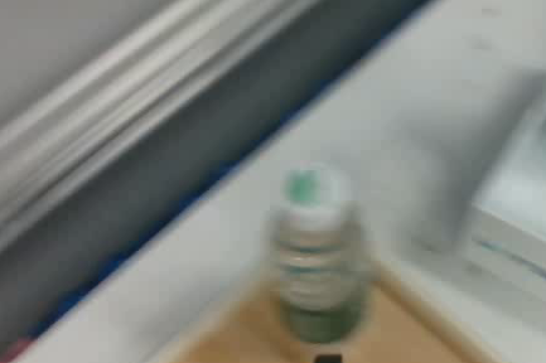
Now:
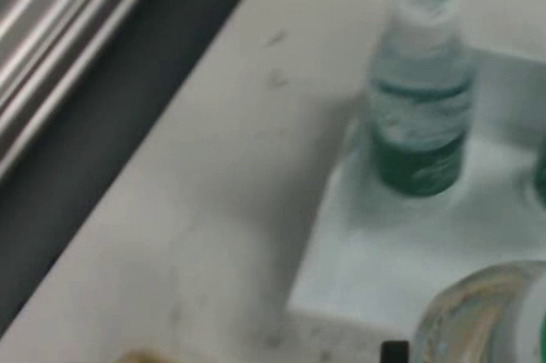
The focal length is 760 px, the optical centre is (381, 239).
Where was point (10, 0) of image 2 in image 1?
out of view
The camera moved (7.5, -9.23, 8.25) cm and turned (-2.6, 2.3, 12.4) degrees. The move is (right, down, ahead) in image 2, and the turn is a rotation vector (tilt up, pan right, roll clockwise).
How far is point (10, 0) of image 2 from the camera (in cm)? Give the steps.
Same point in image 1: out of view, so can't triangulate
Estimated depth ≈ 53.8 cm
